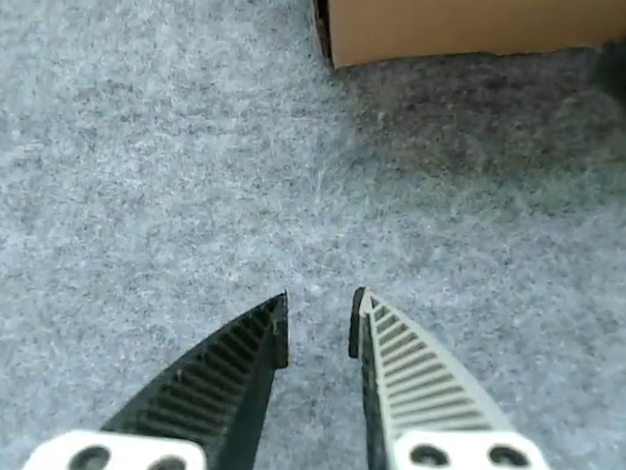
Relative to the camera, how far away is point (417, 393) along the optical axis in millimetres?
88

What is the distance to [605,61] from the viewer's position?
13.0cm

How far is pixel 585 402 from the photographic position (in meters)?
0.130

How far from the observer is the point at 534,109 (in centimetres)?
13.6

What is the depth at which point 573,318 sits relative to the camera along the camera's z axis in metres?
0.132

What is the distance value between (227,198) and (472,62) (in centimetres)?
8.1

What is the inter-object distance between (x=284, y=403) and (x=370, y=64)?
0.101 metres

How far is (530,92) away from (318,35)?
6.3 centimetres

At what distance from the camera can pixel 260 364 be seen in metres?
0.105

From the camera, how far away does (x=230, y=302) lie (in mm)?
135

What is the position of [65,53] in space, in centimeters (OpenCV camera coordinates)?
(-7.6, -5.6, 14.3)

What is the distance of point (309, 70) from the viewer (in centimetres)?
13.9

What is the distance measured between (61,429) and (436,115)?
0.139 m

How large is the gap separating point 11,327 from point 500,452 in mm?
133

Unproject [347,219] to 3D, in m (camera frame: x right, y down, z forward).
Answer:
(0.010, -0.004, 0.135)

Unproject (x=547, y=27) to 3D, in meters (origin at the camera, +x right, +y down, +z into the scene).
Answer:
(0.062, -0.055, 0.126)

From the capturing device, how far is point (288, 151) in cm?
13.8
